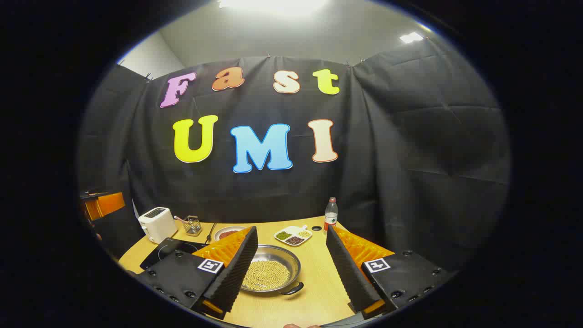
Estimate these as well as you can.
The 3D distance between the divided dish at (293, 235) and the bottle at (331, 214) comes to 9in.
The distance separating the point at (273, 274) and the pot at (271, 271) is roughly 1in.
Going straight from the point at (253, 156) to the point at (287, 88) covers 23in.
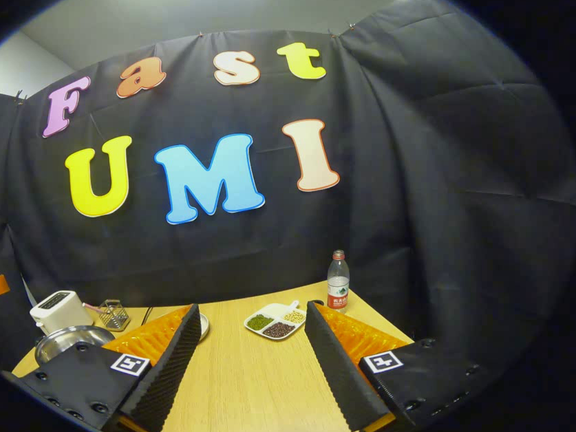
The 3D distance between the point at (257, 181) and the point at (87, 294) comes to 36in.
The distance separating the point at (161, 92) and the point at (335, 61) is roughly 31in.
Going straight from the point at (427, 188) to the point at (243, 192) covers 27in.
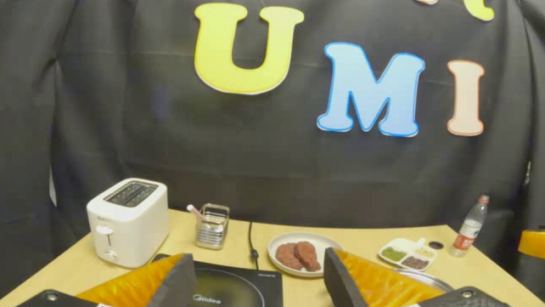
The 3D distance between the point at (61, 262) and the point at (229, 26) comes to 36in.
The distance separating the point at (256, 196) and the point at (137, 56) is roughly 27in.
Going straight from the point at (276, 207) to the point at (480, 61) covers 42in.
